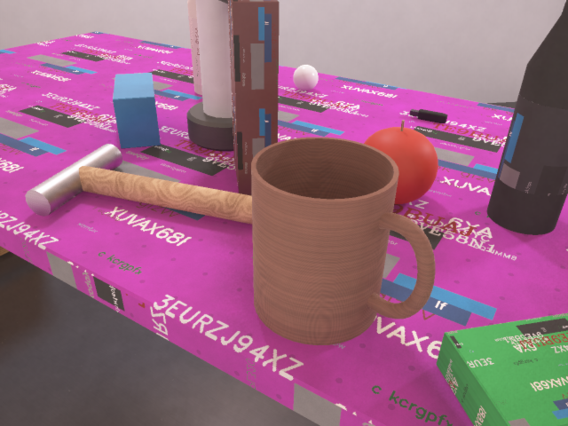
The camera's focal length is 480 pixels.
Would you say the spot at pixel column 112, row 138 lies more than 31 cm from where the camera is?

yes

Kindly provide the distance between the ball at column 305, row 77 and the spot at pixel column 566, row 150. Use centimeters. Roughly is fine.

44 cm

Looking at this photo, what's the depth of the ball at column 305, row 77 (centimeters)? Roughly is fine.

75 cm

